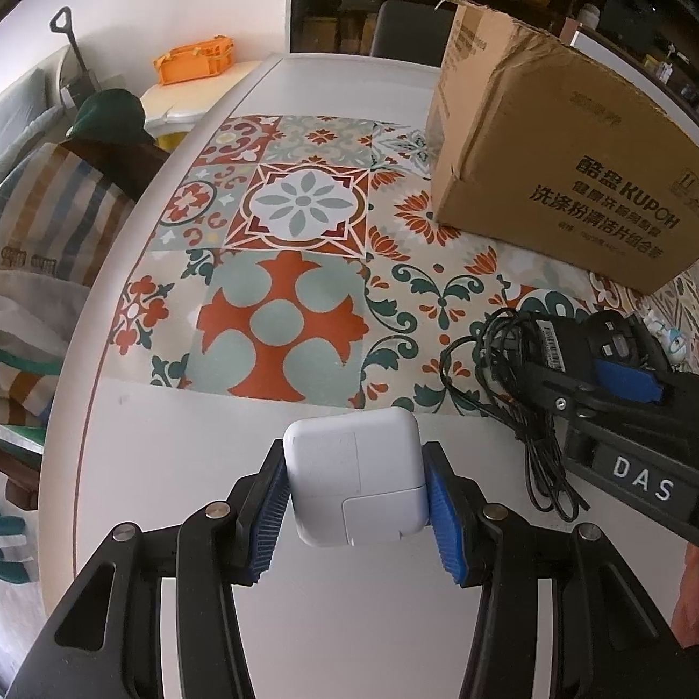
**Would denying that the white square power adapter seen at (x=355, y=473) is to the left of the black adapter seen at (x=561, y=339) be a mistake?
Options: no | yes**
yes

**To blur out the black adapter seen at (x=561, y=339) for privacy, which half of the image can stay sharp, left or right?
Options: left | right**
left

